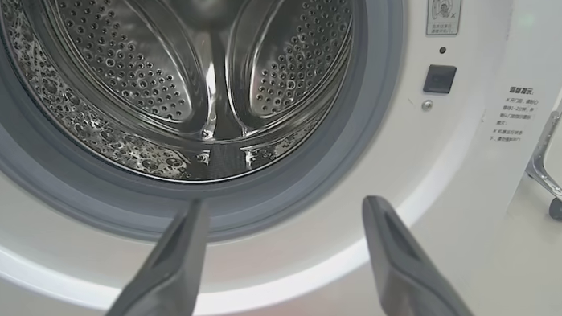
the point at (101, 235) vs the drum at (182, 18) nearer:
The point at (101, 235)
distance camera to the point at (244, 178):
36.8 cm
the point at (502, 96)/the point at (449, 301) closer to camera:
The point at (449, 301)
